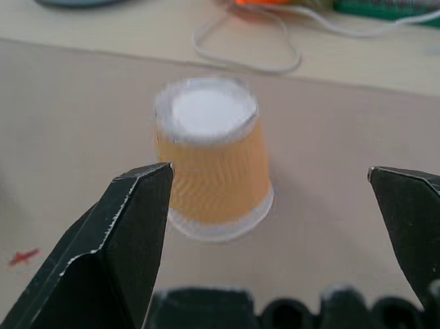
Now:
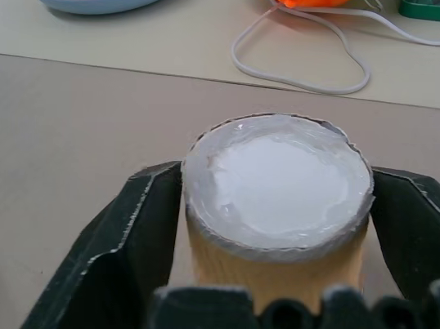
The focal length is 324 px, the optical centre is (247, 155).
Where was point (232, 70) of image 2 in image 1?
[193, 54]
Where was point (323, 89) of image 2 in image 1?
[263, 69]
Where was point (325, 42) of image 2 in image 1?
[270, 33]
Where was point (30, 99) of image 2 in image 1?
[24, 76]
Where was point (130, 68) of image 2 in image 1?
[108, 52]
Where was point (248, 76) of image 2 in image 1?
[205, 59]
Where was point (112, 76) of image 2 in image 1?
[93, 58]
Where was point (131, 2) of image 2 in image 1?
out of view
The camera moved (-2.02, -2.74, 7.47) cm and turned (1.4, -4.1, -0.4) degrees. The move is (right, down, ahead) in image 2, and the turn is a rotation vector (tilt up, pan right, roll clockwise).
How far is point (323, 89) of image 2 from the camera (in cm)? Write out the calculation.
Match in image 1: (263, 69)
Lens distortion: small
With the camera's turn undone = (263, 69) rotated by (-1.4, 4.1, 0.4) degrees = (287, 77)
Shift in x = 287 - 323 = -36 px
Pixels from centre = 287 - 247 = 40 px
Depth = (focal length · move right - pixels from centre · move ahead) / shift = (324 · (-2.02) - 40 · 7.47) / (-36) = (-654.48 - 298.8) / (-36) = -953.28 / (-36) = 26.5 cm
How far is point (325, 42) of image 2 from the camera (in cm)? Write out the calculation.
Match in image 1: (270, 33)
Lens distortion: small
With the camera's turn undone = (270, 33) rotated by (-1.4, 4.1, 0.4) degrees = (294, 41)
Shift in x = 294 - 325 = -31 px
Pixels from centre = 294 - 247 = 47 px
Depth = (focal length · move right - pixels from centre · move ahead) / shift = (324 · (-2.02) - 47 · 7.47) / (-31) = (-654.48 - 351.09) / (-31) = -1005.57 / (-31) = 32.4 cm
